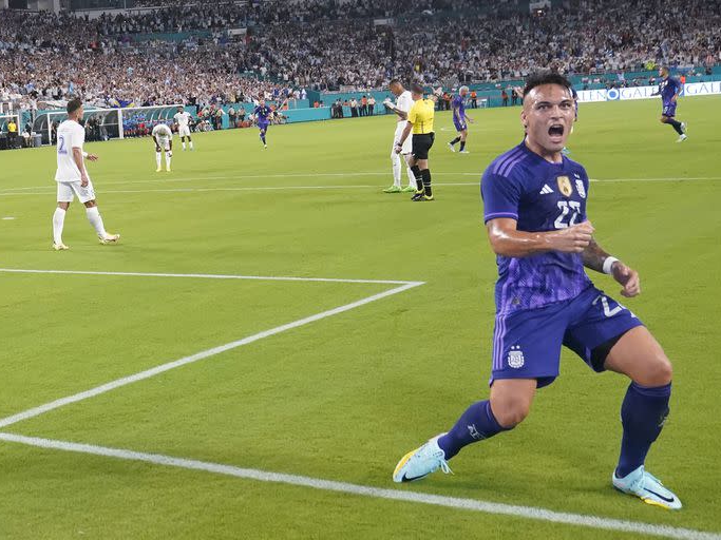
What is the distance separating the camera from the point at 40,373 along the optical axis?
333 inches

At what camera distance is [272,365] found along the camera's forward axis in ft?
27.5

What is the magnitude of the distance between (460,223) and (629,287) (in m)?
11.4

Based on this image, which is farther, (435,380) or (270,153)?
(270,153)

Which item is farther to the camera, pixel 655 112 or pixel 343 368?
pixel 655 112

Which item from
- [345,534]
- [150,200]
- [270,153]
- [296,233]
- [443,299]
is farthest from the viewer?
[270,153]

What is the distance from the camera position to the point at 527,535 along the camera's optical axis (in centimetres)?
492

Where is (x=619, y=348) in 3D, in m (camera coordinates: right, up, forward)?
(1.32, -0.40, 5.18)

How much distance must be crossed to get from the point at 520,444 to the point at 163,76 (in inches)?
2828

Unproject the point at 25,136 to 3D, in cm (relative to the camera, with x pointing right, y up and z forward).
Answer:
(-1805, 720, 5429)

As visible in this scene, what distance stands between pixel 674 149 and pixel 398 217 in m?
13.5

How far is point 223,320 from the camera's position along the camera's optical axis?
33.6 feet

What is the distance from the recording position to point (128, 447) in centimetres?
642

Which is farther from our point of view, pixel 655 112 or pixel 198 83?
pixel 198 83

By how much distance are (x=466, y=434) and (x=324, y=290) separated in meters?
6.31

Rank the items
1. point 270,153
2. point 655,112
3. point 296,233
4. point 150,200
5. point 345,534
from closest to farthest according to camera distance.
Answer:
point 345,534 < point 296,233 < point 150,200 < point 270,153 < point 655,112

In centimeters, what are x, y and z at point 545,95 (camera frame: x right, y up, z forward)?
(96, 91, 528)

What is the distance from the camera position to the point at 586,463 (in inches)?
232

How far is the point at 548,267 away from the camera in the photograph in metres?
5.31

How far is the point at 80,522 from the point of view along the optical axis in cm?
525

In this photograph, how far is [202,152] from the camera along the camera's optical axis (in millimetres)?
41145

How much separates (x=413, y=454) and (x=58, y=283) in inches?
334

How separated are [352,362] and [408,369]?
531 mm
